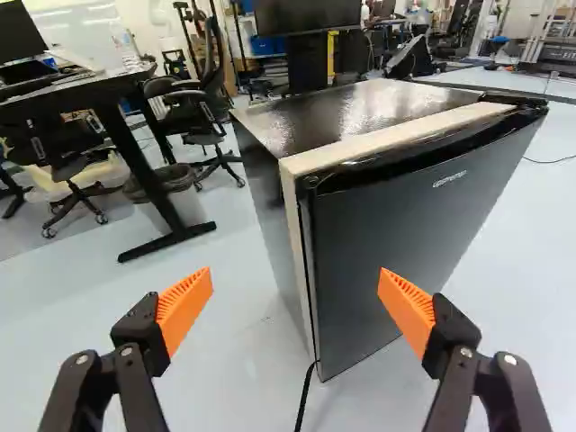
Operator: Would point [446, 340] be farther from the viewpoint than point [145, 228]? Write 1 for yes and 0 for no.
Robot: 0
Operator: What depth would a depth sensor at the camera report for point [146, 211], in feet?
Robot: 4.0 ft.
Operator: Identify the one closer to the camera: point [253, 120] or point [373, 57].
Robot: Point [253, 120].
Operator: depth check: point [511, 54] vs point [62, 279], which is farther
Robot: Point [511, 54].
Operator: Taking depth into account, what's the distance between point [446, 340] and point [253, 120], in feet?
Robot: 1.5 ft.
